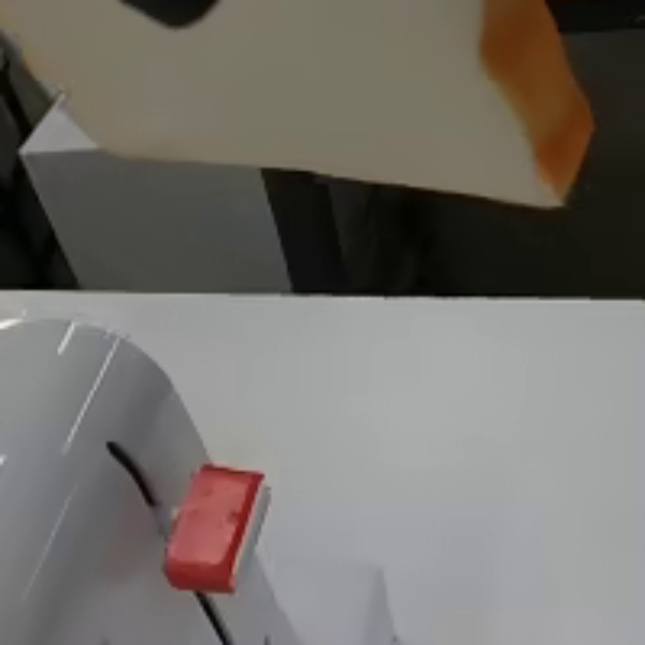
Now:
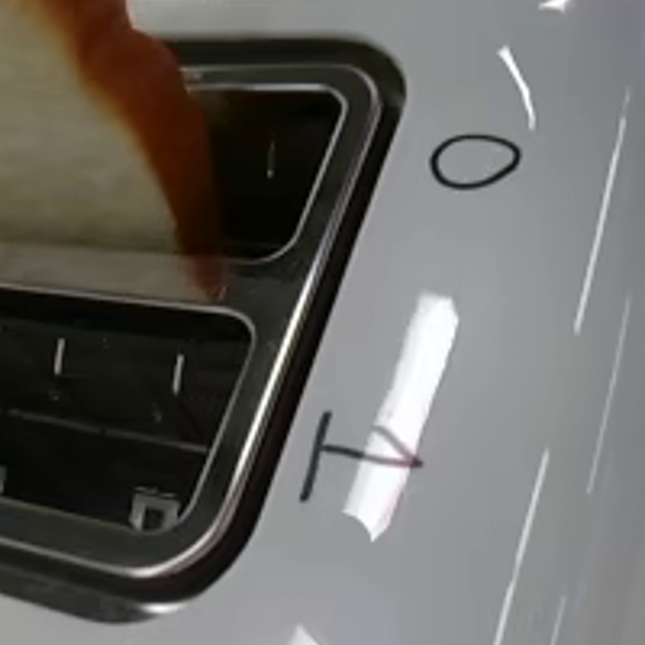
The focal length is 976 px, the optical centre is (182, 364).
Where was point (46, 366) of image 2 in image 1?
out of view
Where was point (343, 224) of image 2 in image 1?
out of view
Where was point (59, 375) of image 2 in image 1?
out of view
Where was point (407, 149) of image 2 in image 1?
out of view
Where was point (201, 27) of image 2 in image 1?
out of view
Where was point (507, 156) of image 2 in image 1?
out of view
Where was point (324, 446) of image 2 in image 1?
out of view
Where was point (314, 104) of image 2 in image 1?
out of view
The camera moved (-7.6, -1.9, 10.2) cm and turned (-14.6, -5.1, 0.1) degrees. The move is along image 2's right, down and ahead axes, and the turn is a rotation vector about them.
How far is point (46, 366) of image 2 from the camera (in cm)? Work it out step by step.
In image 1: out of view, so can't triangulate
Estimated depth ~ 18.5 cm
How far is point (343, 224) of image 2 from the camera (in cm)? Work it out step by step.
In image 1: out of view, so can't triangulate
Estimated depth ~ 15.4 cm
